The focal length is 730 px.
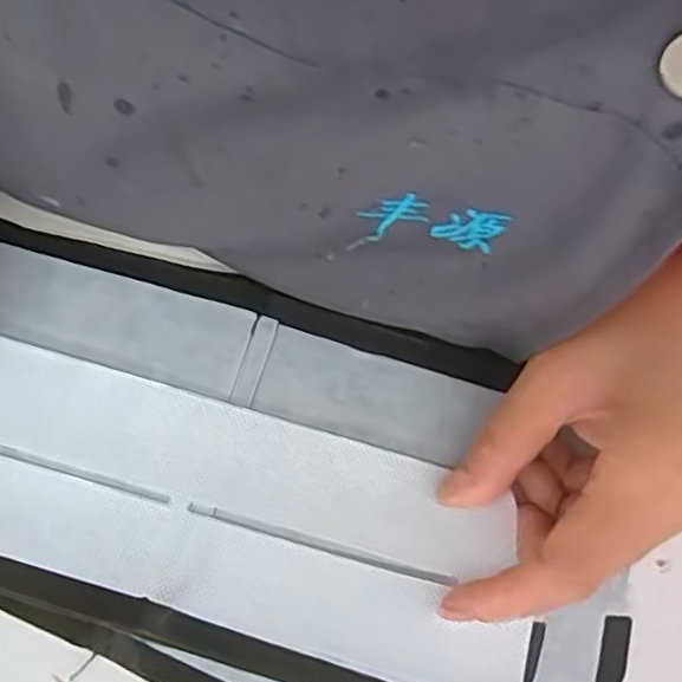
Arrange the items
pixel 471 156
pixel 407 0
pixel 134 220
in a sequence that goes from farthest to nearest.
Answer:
pixel 134 220 → pixel 471 156 → pixel 407 0

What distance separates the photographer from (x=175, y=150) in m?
0.185

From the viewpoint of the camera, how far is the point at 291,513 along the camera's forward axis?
235mm

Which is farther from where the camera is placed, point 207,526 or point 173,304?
point 173,304

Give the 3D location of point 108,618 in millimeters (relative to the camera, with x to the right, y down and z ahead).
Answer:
(-73, 87, 212)

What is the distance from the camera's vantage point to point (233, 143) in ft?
0.588

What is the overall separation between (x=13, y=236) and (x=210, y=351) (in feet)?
0.292

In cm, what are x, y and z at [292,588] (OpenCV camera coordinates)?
(-1.6, 8.0, 22.4)

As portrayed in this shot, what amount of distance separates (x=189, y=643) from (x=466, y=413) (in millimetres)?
122

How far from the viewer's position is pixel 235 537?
22.9 cm

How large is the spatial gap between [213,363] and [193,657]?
0.099 meters

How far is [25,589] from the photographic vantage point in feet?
0.704

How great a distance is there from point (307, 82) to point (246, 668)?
16.6 centimetres

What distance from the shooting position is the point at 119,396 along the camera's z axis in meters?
0.241

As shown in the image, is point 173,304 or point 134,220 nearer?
point 134,220

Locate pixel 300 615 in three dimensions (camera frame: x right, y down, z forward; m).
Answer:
(-0.013, 0.088, 0.222)

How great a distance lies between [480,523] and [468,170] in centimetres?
10.9

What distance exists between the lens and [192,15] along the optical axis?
14.6 centimetres

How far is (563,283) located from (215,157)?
0.094m

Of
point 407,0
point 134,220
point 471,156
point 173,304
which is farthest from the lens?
point 173,304

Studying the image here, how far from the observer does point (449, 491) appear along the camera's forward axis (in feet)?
0.769

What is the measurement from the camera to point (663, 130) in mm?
170
